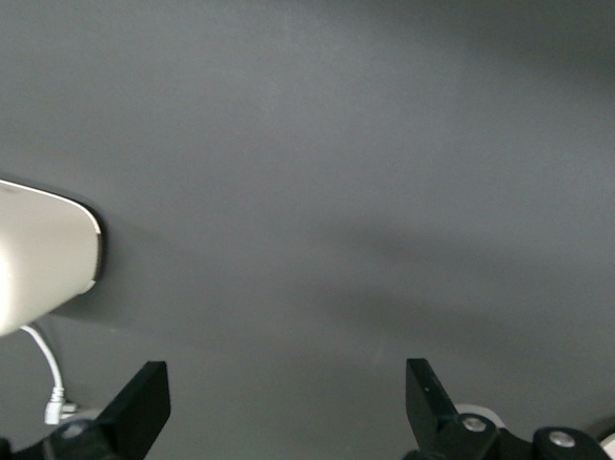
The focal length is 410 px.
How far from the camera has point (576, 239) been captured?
49.8 cm

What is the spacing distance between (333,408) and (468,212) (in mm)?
337

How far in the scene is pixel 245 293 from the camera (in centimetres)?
56.2

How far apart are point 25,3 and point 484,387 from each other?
770 millimetres

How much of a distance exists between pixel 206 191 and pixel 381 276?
0.833 feet

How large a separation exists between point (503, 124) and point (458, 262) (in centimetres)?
17.6

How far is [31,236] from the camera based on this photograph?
0.437 m

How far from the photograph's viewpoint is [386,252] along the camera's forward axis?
1.728ft

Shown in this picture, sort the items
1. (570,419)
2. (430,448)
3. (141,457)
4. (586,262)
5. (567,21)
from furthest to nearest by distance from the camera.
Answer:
1. (570,419)
2. (586,262)
3. (567,21)
4. (141,457)
5. (430,448)

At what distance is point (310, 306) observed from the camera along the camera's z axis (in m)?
0.556

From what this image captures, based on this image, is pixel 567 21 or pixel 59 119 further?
pixel 59 119

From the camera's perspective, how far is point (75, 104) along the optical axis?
1.712ft

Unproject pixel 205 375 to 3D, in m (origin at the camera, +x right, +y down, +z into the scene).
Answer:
(-0.150, 0.215, 0.601)

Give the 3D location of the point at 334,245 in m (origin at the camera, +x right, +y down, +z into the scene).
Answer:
(0.036, 0.020, 0.532)

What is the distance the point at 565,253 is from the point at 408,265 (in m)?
0.195

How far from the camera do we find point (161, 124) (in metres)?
0.517

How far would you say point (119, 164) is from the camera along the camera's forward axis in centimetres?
53.5

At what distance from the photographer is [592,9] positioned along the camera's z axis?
17.18 inches

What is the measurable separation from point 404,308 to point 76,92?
507 millimetres

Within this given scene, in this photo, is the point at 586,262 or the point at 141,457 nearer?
the point at 141,457

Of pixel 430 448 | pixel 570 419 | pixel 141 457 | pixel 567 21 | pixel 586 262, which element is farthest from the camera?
pixel 570 419

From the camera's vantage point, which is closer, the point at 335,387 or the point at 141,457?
the point at 141,457

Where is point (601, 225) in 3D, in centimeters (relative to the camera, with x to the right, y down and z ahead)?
(36.2, -0.6, 49.0)
